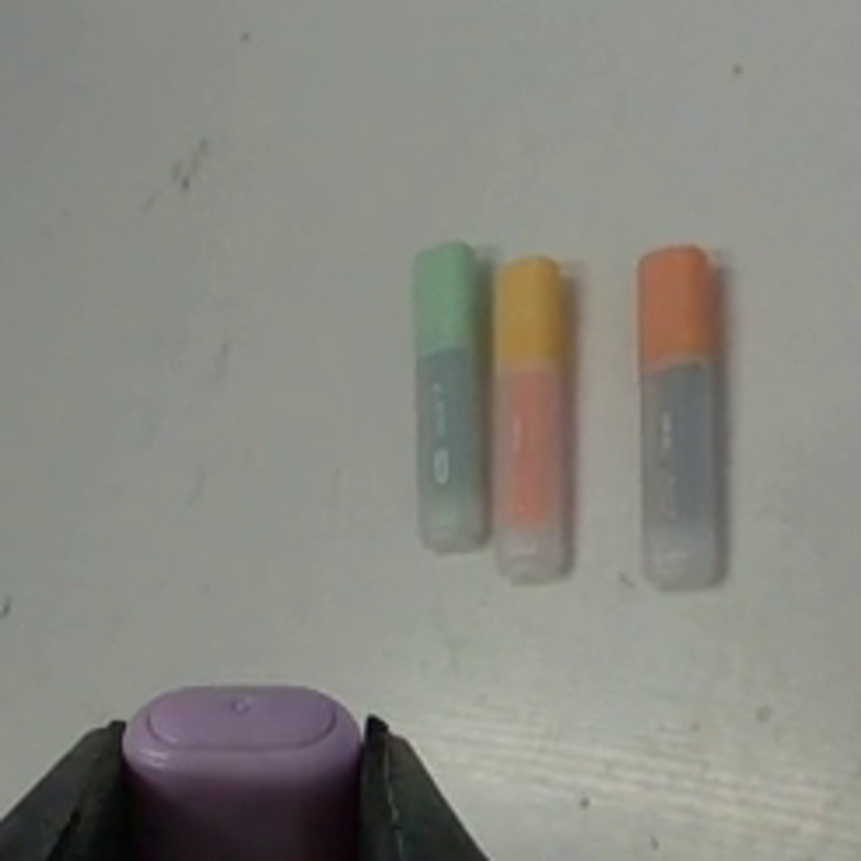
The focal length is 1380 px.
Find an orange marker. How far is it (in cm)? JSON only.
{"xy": [530, 418], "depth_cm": 48.1}
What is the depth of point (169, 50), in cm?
65.5
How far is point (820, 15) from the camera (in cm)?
48.3
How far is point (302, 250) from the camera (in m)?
0.575
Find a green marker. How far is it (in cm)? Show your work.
Position in the image: (453, 400)
Opposite edges: (453, 243), (453, 551)
Size in the image = 551 - 243 = 308 px
Real size: about 11.8 cm
Depth = focal length * real size / size in the image = 1380 * 11.8 / 308 = 52.9 cm
